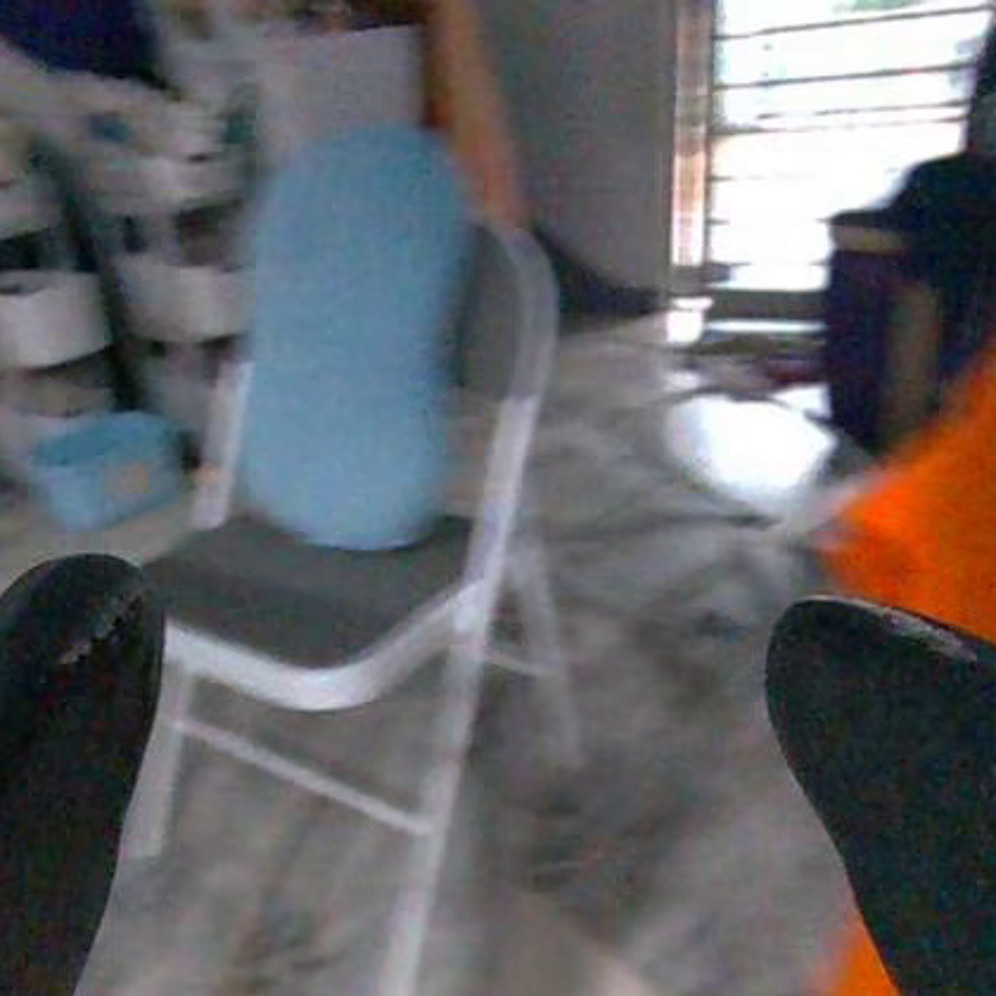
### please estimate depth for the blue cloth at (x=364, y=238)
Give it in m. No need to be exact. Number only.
0.91

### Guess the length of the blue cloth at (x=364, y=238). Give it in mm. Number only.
402

